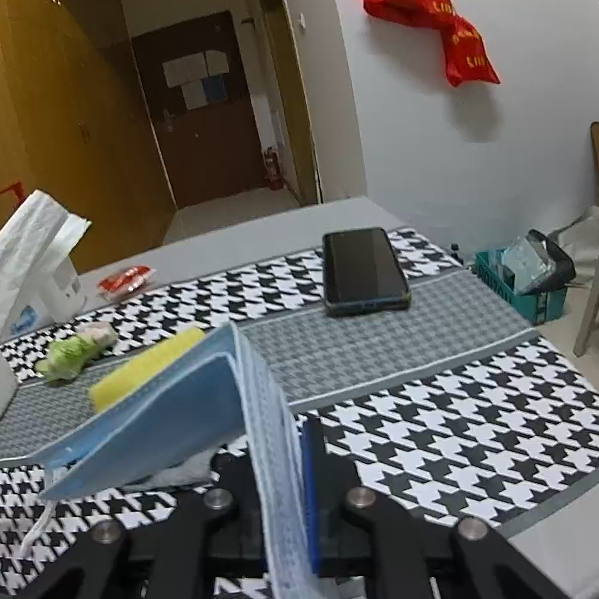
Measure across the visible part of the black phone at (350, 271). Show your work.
Actual span ≈ 7.4 cm
Opposite edges: (324, 275), (399, 266)
Span in the image = sqrt((399 - 324)^2 + (275 - 266)^2) = 76 px
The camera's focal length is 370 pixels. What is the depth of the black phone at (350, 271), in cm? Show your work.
Distance from the camera = focal length * actual span / span in the image = 370 * 7.4 / 76 = 36.0 cm
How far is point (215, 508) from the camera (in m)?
0.075
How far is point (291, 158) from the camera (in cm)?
269.6
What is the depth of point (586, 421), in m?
0.171
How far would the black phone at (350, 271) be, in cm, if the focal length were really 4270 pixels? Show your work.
Distance from the camera = focal length * actual span / span in the image = 4270 * 7.4 / 76 = 415.8 cm
